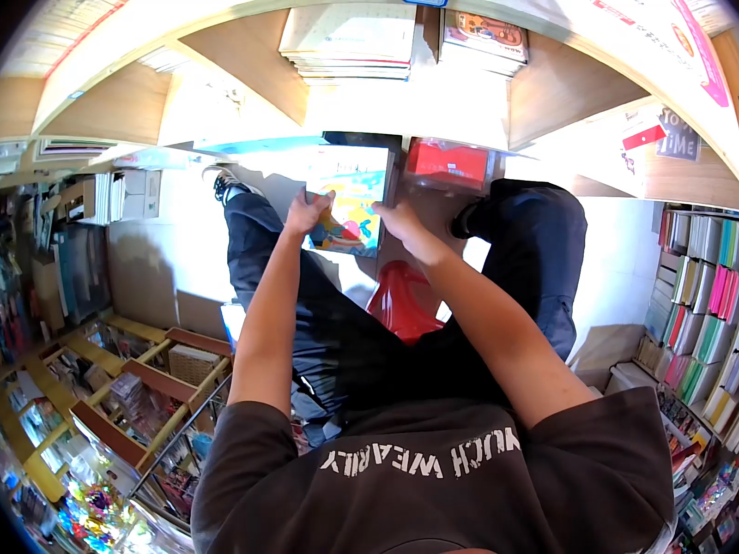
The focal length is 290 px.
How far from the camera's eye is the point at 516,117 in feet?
1.345

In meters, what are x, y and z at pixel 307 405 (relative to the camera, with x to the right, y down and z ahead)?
(-0.114, 0.232, 0.472)

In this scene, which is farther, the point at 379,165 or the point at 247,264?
the point at 247,264

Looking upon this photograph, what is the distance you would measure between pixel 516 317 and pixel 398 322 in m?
0.362

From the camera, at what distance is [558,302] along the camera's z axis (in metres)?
0.377

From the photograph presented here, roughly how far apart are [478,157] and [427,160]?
140 millimetres

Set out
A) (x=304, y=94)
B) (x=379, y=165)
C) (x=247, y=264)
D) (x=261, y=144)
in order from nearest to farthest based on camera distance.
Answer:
(x=304, y=94)
(x=379, y=165)
(x=247, y=264)
(x=261, y=144)

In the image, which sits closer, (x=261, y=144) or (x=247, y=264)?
(x=247, y=264)

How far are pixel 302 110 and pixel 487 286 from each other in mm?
428

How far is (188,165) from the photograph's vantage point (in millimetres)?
795

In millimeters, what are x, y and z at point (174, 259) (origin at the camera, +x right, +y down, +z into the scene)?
(-915, -83, 1103)

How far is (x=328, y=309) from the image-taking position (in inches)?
21.92

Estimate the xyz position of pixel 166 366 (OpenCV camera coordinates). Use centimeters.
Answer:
(-97.9, 42.2, 106.0)

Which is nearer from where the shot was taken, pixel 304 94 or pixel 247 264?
pixel 304 94

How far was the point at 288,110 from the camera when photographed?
390mm

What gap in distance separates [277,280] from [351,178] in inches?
10.62

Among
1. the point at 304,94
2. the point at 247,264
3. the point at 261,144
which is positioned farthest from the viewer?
the point at 261,144

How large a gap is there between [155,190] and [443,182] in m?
1.200

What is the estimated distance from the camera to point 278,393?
0.333 metres

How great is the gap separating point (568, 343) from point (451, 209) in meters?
0.655

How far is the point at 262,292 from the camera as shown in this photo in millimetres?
421

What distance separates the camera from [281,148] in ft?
2.433

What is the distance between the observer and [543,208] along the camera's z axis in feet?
1.332
